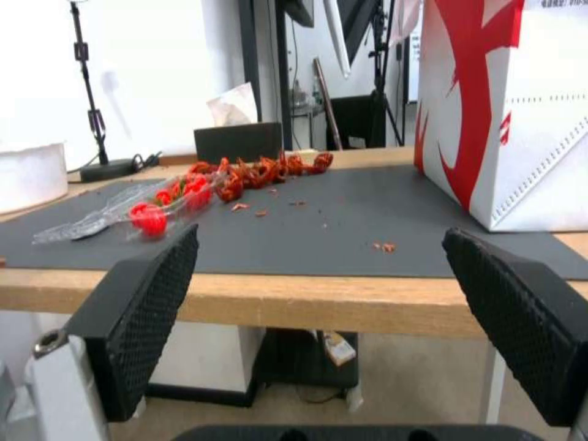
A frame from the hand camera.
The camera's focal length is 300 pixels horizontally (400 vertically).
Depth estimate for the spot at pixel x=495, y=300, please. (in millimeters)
93

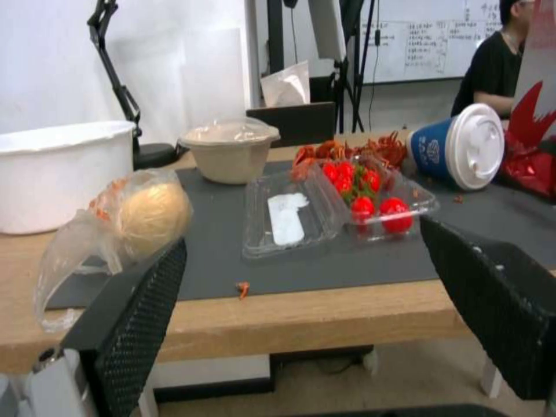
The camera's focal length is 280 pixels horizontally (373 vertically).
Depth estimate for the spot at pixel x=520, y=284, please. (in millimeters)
71

